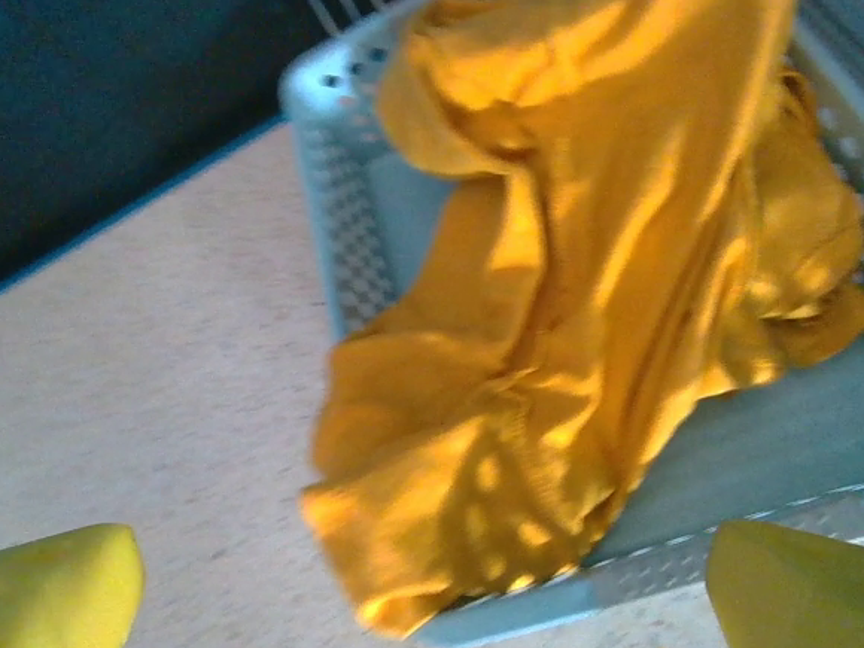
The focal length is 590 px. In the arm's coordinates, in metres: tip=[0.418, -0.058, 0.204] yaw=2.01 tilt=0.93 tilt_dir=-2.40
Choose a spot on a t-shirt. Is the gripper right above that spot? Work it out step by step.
T-shirt: at (575, 316)
Going straight down, the gripper lands at: (563, 573)
Offset right in the image ≈ 0.018 m
Offset up in the image ≈ 0.092 m
Image right, in the arm's axes = (cos(yaw), sin(yaw)) = (cos(2.01), sin(2.01)) = (-0.425, 0.905)
Image up, in the arm's axes = (-sin(yaw), cos(yaw)) = (-0.905, -0.425)
Move = offset right * image right + offset up * image up = 0.018 * (-0.425, 0.905) + 0.092 * (-0.905, -0.425) = (-0.091, -0.023) m
New position = tip + move = (0.418, -0.058) + (-0.091, -0.023) = (0.327, -0.081) m
Distance to move = sqrt((-0.091)^2 + (-0.023)^2) = 0.094 m
Lined up (within 0.02 m)? 0.094 >= 0.02, so no
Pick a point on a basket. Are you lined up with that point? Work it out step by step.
Basket: at (325, 152)
Going straight down, the gripper lands at: (563, 573)
Offset right in the image ≈ -0.103 m
Offset up in the image ≈ 0.214 m
Image right, in the arm's axes = (cos(yaw), sin(yaw)) = (cos(2.01), sin(2.01)) = (-0.425, 0.905)
Image up, in the arm's axes = (-sin(yaw), cos(yaw)) = (-0.905, -0.425)
Move = offset right * image right + offset up * image up = -0.103 * (-0.425, 0.905) + 0.214 * (-0.905, -0.425) = (-0.150, -0.184) m
New position = tip + move = (0.418, -0.058) + (-0.150, -0.184) = (0.268, -0.242) m
Distance to move = sqrt((-0.150)^2 + (-0.184)^2) = 0.237 m
Lined up (within 0.02 m)? 0.237 >= 0.02, so no
